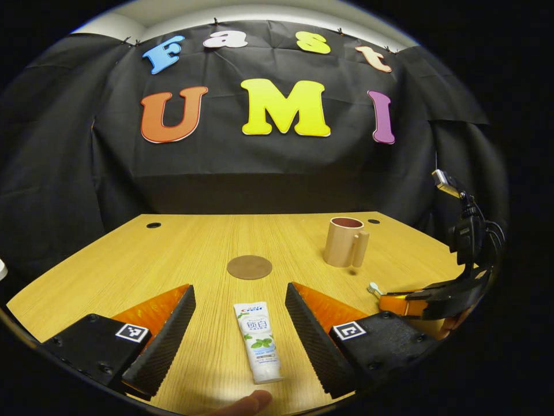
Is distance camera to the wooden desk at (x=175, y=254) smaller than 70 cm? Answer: yes
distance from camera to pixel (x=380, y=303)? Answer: 23.1 cm
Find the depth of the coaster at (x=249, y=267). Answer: 34.1 cm
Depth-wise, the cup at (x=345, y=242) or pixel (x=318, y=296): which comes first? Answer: pixel (x=318, y=296)
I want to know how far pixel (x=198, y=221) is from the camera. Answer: 60.3 cm
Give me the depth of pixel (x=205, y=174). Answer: 62.2 cm
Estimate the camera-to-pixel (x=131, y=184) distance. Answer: 55.6 cm
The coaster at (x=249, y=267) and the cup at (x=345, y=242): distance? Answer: 19.8 cm
